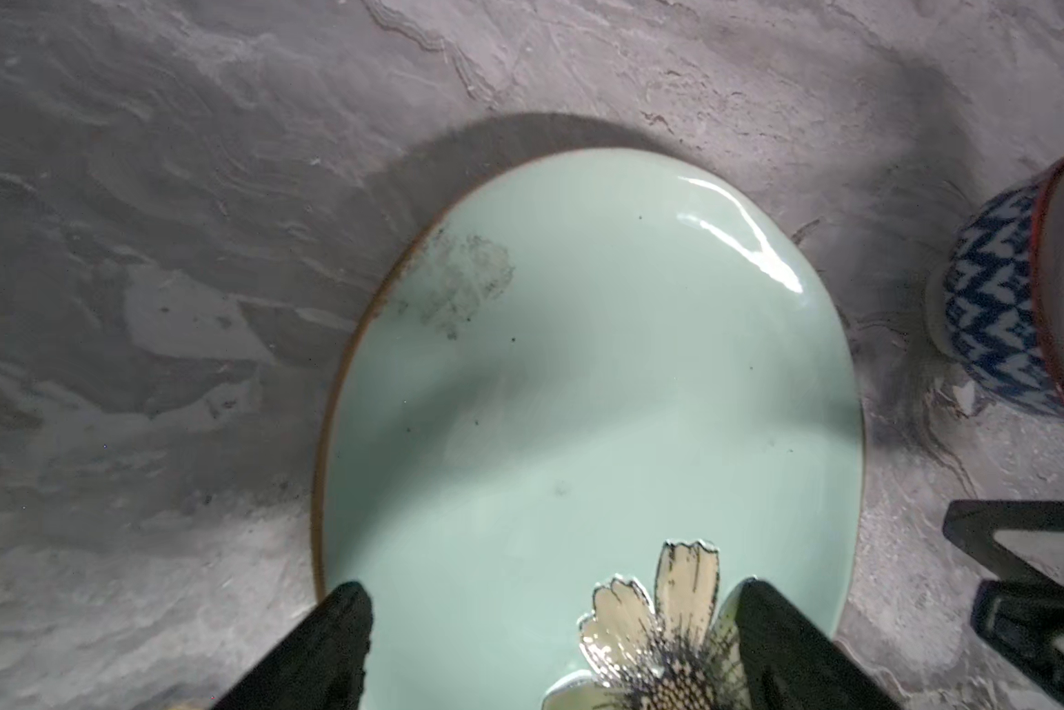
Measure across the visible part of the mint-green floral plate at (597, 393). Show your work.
Physical size ≈ 20.5 cm
Edges: (318, 585), (835, 316)
Size in pixels = √((835 − 318)² + (585 − 316)²) = 583 px
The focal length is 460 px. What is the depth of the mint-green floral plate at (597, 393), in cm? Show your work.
Depth = focal length × physical size ÷ size in pixels = 460 × 20.5 ÷ 583 = 16.2 cm
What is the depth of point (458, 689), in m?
0.133
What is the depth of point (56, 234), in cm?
10.9
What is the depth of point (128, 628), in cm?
10.9
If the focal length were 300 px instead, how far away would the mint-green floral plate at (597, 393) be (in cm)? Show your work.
Depth = focal length × physical size ÷ size in pixels = 300 × 20.5 ÷ 583 = 10.5 cm
